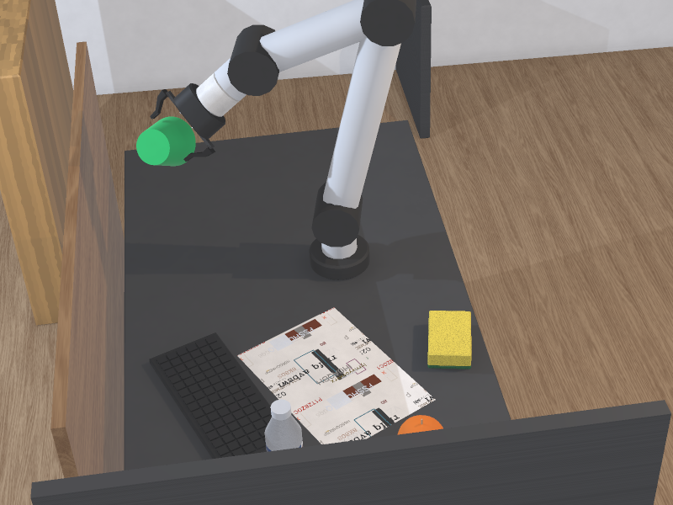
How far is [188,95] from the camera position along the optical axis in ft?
6.890

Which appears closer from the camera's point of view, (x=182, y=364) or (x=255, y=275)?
(x=182, y=364)

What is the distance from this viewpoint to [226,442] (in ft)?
6.321

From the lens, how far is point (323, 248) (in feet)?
7.415

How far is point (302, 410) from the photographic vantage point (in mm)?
1998

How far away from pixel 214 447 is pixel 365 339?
14.18 inches

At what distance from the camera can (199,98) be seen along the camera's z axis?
2.088m

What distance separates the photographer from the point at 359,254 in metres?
2.261

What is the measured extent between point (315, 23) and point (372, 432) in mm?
682

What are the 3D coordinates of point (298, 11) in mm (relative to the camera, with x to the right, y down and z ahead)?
(-129, -813, 4020)

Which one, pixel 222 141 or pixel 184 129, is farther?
pixel 222 141

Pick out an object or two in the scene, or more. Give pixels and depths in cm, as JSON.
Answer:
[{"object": "sponge", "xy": [449, 339], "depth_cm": 206.9}, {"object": "keyboard", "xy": [215, 396], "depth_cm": 200.7}]

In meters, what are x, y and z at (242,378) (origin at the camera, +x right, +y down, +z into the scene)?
(-0.161, 0.215, 2.039)

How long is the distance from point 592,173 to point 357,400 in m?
1.880

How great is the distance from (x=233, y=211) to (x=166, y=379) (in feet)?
1.644

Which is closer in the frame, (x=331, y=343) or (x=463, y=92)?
(x=331, y=343)

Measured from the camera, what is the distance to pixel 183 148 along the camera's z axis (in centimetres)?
215.3

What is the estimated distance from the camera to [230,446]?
1.919 m
